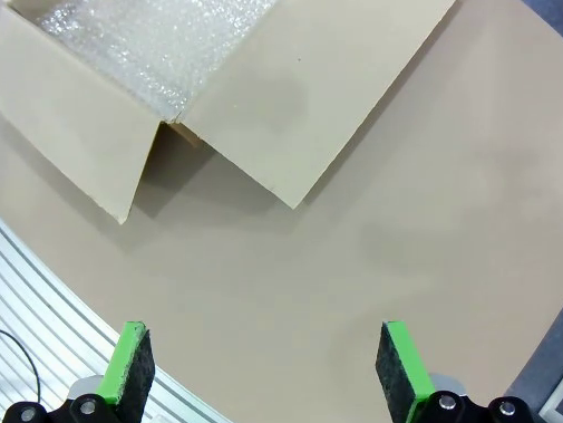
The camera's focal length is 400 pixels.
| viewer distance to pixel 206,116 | 302 millimetres |
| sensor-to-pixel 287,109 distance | 327 millimetres |
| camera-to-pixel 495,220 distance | 376 millimetres |
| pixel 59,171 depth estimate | 399 millimetres |
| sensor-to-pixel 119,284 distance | 388 millimetres |
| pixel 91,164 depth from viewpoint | 337 millimetres |
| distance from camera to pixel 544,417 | 1103 millimetres |
